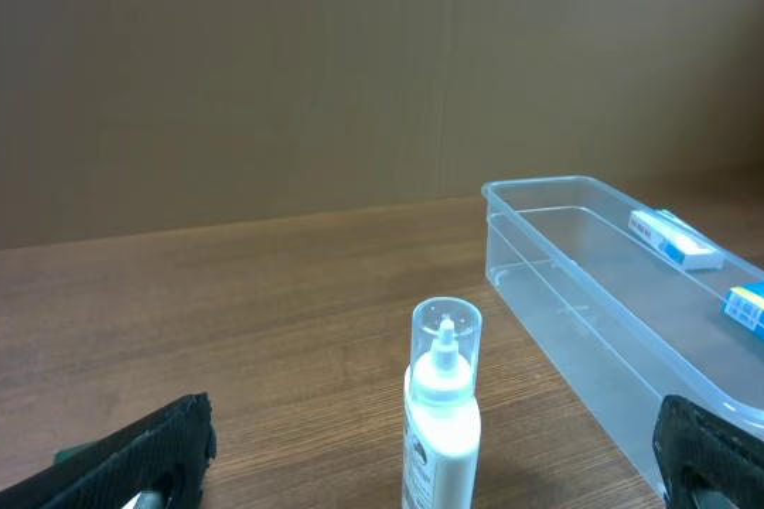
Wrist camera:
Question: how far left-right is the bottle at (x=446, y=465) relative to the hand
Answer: Right: 0.004 m.

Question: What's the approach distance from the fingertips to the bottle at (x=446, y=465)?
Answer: 0.058 m.

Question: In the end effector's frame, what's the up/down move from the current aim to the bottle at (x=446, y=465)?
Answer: Down: 0.086 m.

